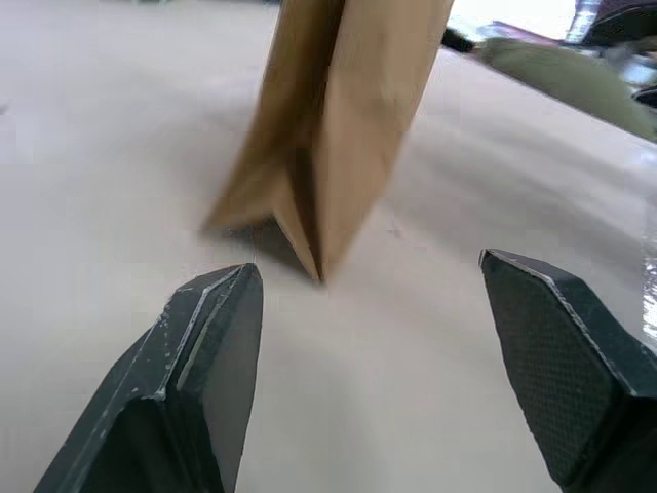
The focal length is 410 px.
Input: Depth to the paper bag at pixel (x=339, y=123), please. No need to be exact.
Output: 173mm
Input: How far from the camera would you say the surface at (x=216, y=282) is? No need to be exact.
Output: 79mm
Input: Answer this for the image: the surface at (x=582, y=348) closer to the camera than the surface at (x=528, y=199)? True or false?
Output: true
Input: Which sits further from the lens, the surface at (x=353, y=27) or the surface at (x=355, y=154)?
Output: the surface at (x=355, y=154)
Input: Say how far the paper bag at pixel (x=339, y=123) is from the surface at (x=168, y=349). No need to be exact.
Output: 133mm
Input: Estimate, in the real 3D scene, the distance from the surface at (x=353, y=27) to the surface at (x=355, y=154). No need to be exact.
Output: 51mm
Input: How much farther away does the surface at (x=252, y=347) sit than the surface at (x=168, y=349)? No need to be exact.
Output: 24mm
